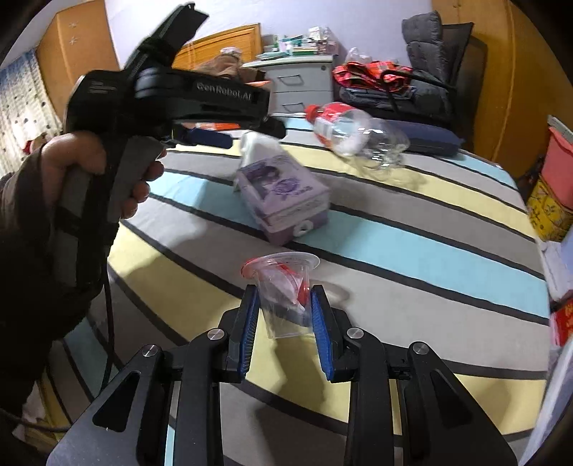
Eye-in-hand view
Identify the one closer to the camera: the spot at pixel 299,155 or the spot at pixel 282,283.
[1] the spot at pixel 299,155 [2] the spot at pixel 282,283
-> 2
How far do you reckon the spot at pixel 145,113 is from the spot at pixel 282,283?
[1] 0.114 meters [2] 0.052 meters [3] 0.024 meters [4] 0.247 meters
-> 1
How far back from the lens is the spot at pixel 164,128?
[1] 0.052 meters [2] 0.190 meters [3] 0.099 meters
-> 3
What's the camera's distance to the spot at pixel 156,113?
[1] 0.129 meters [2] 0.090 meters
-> 2
